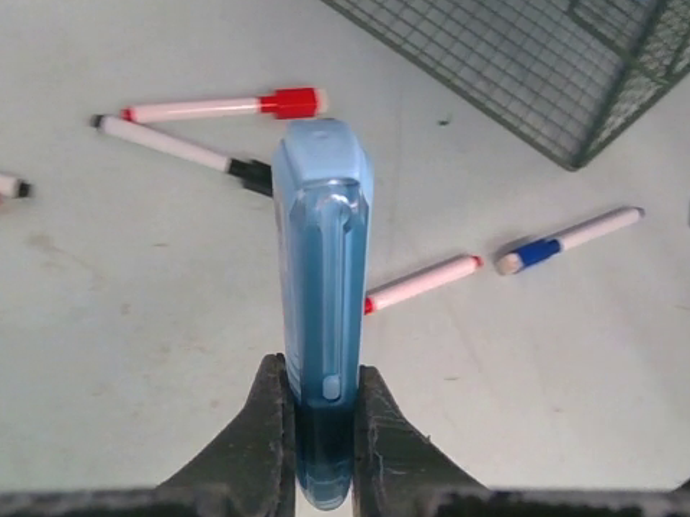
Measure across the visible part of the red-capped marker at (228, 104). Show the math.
True span: about 11.0 cm
Endpoints: (124, 108), (327, 102)
Apparent span = sqrt((327 - 124)^2 + (108 - 102)^2) = 203 px
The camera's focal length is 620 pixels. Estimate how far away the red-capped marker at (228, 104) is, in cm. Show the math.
Depth = focal length * true span / apparent span = 620 * 11.0 / 203 = 33.6 cm
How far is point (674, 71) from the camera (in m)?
0.330
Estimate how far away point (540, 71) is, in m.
0.410
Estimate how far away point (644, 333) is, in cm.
36.8
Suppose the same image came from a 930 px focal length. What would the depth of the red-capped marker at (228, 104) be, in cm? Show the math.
Depth = focal length * true span / apparent span = 930 * 11.0 / 203 = 50.4 cm
